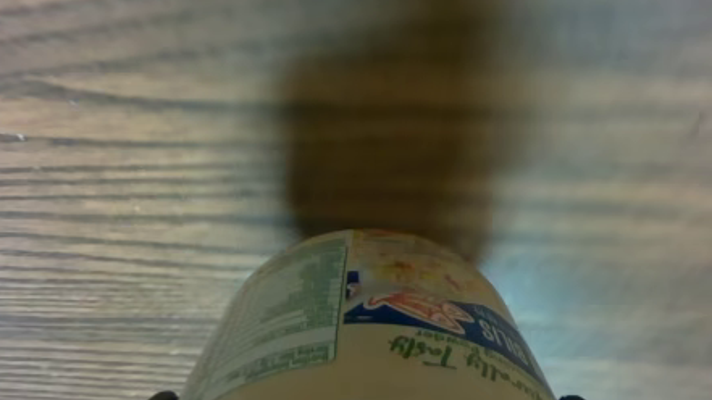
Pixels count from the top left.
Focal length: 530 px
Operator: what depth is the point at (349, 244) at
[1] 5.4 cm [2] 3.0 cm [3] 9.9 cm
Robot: [3] 9.9 cm
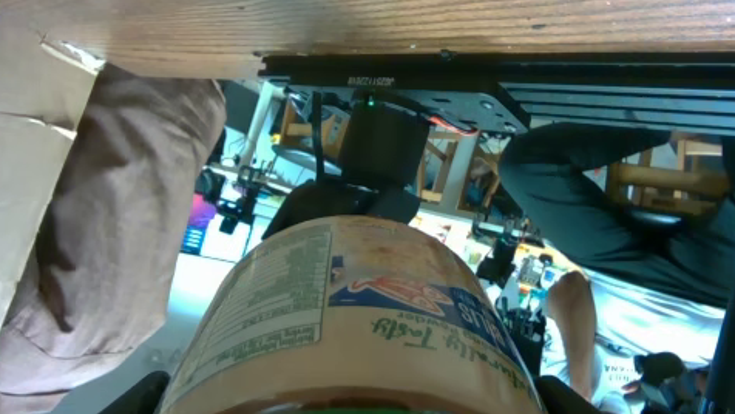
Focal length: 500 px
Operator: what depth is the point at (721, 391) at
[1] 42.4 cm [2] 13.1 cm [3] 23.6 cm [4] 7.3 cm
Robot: [3] 23.6 cm
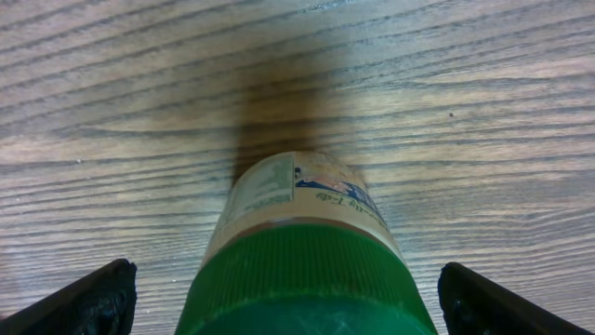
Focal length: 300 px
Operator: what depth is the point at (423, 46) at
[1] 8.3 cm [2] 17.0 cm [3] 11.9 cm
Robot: [3] 11.9 cm
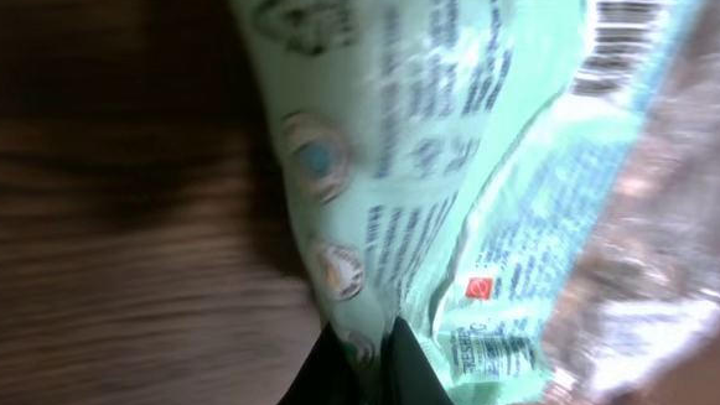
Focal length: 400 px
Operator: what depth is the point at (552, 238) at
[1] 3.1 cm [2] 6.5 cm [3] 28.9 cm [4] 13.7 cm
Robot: [4] 13.7 cm
